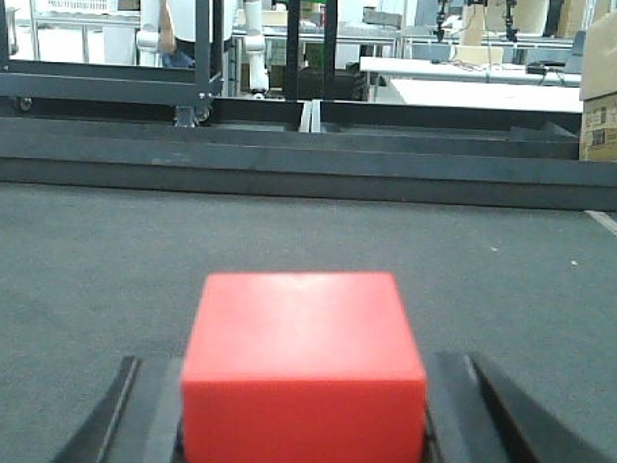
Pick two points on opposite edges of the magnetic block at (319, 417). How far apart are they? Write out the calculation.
Actual size: about 3.1 cm
Edge pixels: (182, 417), (427, 417)
Apparent size = 427 - 182 = 245 px
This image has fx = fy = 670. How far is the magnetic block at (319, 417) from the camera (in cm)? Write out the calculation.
Depth = focal length * actual size / apparent size = 670 * 3.1 / 245 = 8.5 cm
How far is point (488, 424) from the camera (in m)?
0.092
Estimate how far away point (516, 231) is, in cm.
92.4
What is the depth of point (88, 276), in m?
0.745
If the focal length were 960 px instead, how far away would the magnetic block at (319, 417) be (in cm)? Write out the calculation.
Depth = focal length * actual size / apparent size = 960 * 3.1 / 245 = 12.1 cm
